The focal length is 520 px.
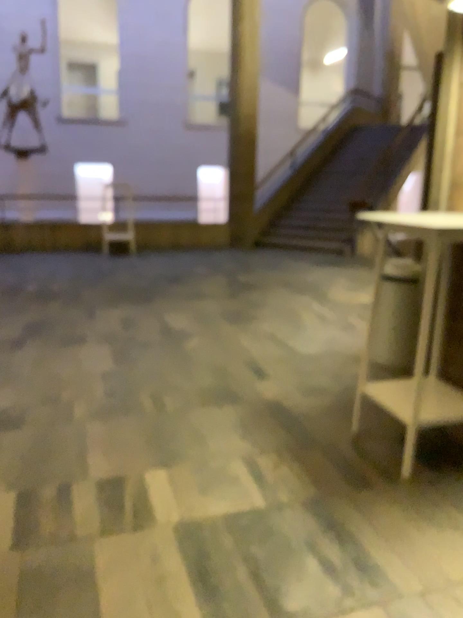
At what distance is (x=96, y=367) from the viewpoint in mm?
3803

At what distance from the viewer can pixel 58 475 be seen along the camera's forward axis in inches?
95.7

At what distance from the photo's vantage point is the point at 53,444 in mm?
2713

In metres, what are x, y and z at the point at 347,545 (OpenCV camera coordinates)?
(0.45, 0.93, 2.00)

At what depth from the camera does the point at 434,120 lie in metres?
2.92

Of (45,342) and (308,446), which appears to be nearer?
(308,446)

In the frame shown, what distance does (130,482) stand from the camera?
238cm

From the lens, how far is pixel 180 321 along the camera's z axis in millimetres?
4930

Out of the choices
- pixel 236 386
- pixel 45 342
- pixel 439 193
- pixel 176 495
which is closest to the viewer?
pixel 176 495

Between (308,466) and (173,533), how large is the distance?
802mm

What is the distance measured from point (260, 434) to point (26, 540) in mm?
1300

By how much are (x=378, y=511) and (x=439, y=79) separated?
226 centimetres

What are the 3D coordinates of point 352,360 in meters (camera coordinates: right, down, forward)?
(0.95, 0.45, 4.11)

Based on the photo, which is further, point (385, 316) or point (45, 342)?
point (45, 342)

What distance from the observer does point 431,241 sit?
91.6 inches

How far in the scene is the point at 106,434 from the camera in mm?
2830

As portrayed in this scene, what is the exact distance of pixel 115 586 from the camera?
5.84ft

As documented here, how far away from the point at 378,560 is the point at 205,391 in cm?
171

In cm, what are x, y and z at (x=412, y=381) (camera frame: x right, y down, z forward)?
(90, 39, 260)

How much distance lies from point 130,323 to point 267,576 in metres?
3.25

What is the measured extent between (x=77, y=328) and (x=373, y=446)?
9.54 ft

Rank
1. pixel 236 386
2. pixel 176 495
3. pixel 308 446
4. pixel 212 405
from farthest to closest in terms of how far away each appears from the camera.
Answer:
pixel 236 386, pixel 212 405, pixel 308 446, pixel 176 495
